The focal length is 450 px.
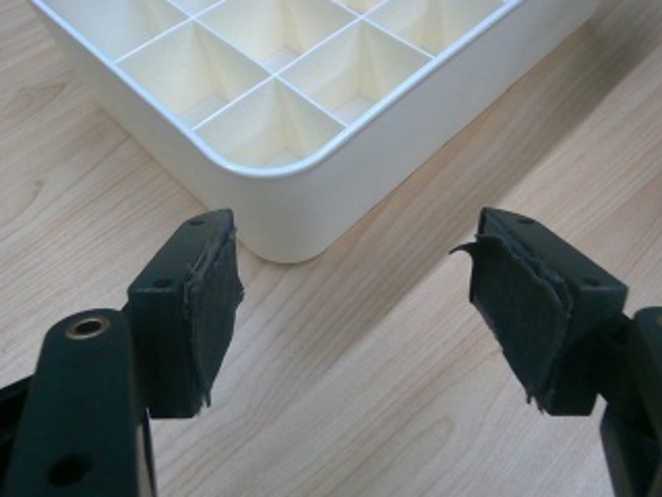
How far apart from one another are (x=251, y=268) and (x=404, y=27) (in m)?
0.160

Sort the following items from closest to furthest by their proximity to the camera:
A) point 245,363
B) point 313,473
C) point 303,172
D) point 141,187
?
point 303,172
point 313,473
point 245,363
point 141,187

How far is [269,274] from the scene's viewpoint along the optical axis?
0.209 meters

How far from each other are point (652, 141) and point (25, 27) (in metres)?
0.406

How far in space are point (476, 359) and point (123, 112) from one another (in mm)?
203

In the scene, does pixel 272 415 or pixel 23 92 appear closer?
pixel 272 415

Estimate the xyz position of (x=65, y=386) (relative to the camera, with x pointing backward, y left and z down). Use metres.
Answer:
(-0.060, 0.036, 0.019)

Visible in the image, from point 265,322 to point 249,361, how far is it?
18mm

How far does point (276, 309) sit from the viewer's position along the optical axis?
0.201 meters

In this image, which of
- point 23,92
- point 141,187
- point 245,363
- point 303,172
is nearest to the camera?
point 303,172

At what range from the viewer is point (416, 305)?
0.201 metres

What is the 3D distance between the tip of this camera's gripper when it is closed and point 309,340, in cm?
9.8

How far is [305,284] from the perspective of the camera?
0.207 m

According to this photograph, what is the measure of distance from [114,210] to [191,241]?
0.167m

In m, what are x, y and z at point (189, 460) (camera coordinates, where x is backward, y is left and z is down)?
(-0.172, 0.055, 0.082)

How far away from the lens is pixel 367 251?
21.4 centimetres

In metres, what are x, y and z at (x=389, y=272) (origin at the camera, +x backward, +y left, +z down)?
(-0.209, -0.027, 0.011)

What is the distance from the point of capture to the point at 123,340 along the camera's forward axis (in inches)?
2.68

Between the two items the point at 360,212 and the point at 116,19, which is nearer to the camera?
the point at 360,212

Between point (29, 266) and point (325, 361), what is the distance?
15.5 cm

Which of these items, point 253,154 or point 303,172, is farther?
point 253,154

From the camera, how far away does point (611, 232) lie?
216mm

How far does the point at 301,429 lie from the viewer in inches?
6.96

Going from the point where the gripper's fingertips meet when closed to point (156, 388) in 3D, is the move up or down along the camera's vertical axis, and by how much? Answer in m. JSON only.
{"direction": "down", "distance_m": 0.029}

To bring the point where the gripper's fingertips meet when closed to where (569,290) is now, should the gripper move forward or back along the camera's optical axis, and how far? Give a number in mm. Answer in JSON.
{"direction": "back", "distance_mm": 33}

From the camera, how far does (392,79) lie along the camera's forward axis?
0.229 metres

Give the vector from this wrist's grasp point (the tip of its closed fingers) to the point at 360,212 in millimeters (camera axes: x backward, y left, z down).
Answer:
(-102, -11, -12)
